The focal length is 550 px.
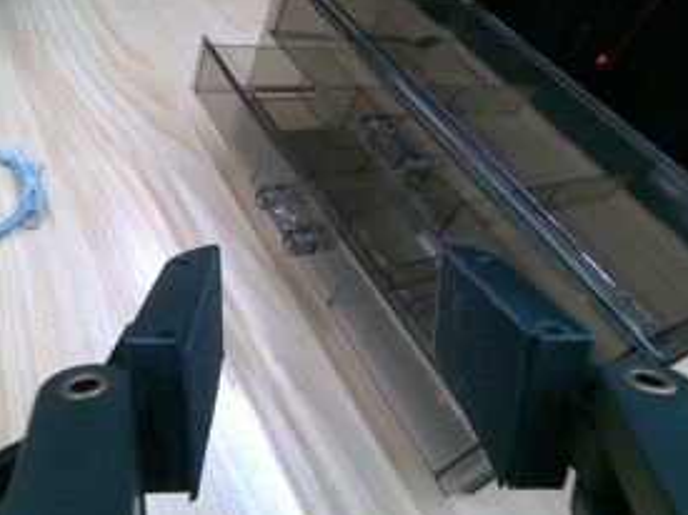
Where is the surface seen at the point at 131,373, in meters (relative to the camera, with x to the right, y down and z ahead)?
(-0.028, 0.015, 0.069)

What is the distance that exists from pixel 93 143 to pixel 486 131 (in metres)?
0.22

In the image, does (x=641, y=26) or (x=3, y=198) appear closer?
(x=3, y=198)

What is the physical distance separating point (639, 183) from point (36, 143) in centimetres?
30.8

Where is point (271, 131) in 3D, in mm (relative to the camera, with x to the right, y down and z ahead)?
(-32, -55, 234)

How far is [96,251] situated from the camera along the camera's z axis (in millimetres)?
237

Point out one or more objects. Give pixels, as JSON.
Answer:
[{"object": "box", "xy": [506, 163]}, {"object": "clear handle", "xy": [286, 218]}]

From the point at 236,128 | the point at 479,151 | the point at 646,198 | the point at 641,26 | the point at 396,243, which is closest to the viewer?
the point at 479,151

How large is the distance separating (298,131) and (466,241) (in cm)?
11.1

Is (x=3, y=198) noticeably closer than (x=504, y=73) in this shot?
Yes

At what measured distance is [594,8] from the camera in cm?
136.4

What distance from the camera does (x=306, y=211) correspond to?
8.60 inches

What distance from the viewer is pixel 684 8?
1244 mm

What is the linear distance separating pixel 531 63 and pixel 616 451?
30.1 cm

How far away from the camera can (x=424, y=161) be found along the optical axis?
0.21m

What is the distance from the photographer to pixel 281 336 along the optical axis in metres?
0.25

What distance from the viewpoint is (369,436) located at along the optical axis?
231 millimetres

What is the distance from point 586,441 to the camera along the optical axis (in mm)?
72
